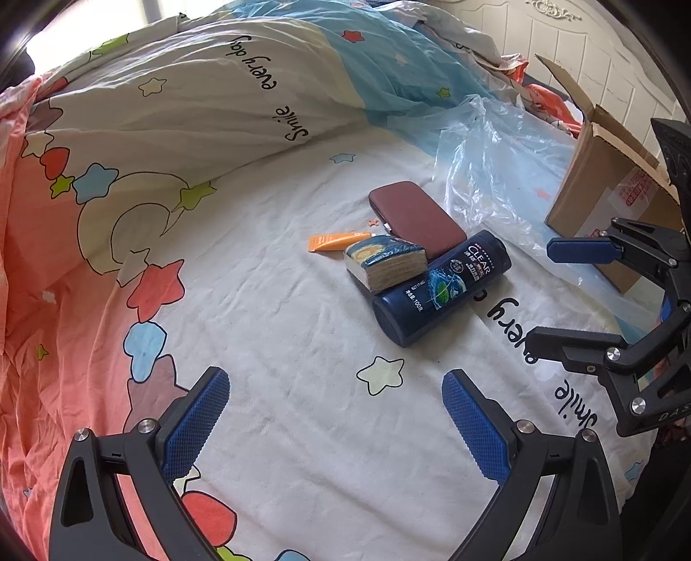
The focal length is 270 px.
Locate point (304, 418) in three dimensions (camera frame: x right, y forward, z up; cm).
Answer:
(-2.1, 16.6, -8.4)

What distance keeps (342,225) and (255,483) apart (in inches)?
9.28

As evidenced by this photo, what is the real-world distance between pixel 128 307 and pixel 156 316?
51 millimetres

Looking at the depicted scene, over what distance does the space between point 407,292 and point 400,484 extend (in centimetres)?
12.9

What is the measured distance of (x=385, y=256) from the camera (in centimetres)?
16.8

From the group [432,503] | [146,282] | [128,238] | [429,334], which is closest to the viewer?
[432,503]

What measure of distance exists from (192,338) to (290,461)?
13.0cm

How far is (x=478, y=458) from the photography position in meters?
0.07

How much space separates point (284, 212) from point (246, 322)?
129mm

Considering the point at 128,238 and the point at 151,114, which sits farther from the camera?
the point at 128,238

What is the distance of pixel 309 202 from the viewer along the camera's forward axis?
27.7 cm

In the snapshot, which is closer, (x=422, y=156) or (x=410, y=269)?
(x=410, y=269)

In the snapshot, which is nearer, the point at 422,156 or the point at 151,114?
the point at 151,114

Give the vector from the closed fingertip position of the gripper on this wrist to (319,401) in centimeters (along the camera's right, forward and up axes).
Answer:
(-1.1, 4.1, -3.8)

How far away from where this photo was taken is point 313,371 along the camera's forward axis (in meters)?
0.18

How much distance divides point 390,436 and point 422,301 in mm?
92

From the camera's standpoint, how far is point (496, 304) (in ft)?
0.65

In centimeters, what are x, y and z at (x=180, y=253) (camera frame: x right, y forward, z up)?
(-17.2, 25.8, 4.7)

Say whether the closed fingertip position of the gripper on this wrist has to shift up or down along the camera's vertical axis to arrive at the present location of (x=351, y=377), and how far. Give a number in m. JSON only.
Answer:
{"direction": "down", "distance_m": 0.022}

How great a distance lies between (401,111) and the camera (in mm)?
367

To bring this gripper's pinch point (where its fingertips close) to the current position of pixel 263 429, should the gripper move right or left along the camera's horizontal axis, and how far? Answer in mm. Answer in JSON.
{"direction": "left", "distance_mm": 49}

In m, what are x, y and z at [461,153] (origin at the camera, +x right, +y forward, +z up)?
(0.160, 0.276, 0.180)

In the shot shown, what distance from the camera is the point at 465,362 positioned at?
175mm

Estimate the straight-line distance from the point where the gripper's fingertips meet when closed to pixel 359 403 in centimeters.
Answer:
5.7

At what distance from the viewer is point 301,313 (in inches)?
8.18

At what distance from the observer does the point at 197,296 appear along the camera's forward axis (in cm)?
22.5

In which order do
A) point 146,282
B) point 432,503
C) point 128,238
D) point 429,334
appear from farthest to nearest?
1. point 128,238
2. point 146,282
3. point 429,334
4. point 432,503
